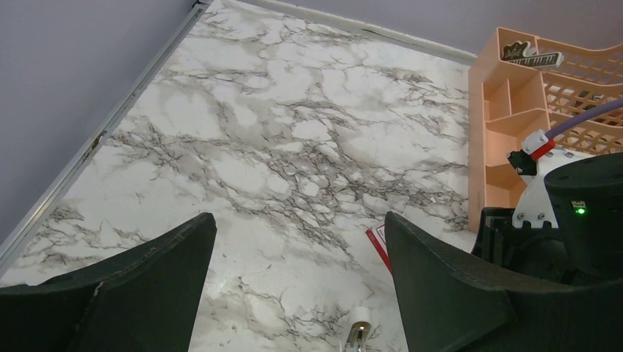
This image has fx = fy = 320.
Tell me: point [243, 147] or point [552, 200], which is nearer the camera? Format: JSON
Answer: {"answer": "point [552, 200]"}
Camera-to-point [591, 87] range? (in cm) Format: JSON
Answer: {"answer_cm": 46.7}
Where along the depth axis is point [563, 25], counting from the camera? (in cm) Format: JSON
Answer: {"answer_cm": 52.4}
Is the separation between point [513, 246] and the camera under 20 cm? Format: JSON
Answer: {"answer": false}
Estimate the real-world distance between point [62, 93] and point [513, 246]. (in cm) Format: JSON
Answer: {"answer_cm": 55.8}
